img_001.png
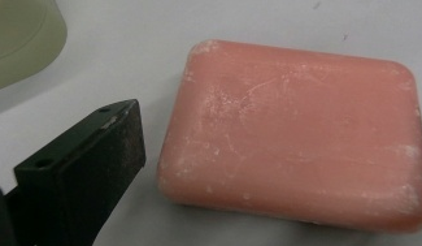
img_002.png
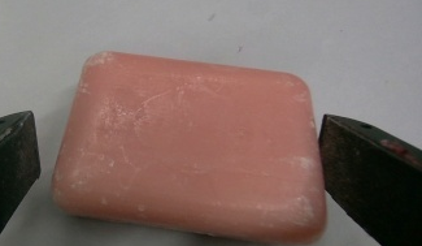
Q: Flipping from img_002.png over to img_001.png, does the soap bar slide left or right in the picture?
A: right
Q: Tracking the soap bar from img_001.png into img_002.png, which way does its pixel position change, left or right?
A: left
